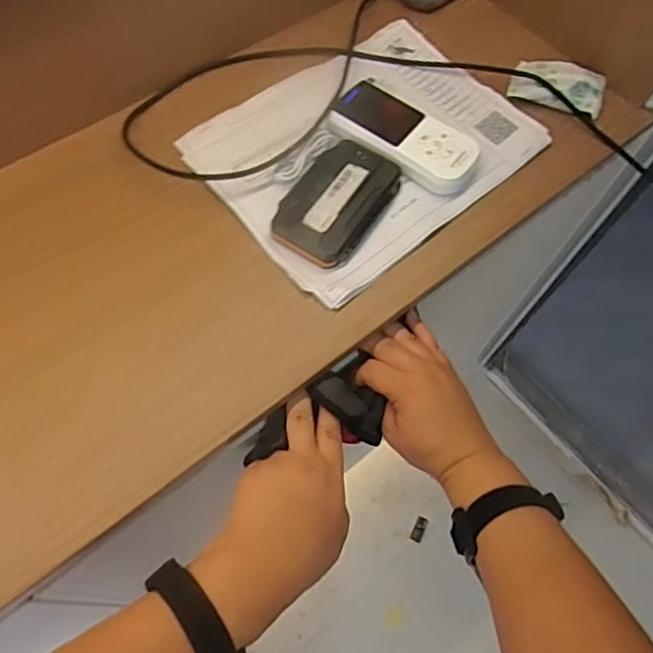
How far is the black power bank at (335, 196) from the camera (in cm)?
52.8
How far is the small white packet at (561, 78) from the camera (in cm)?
60.8
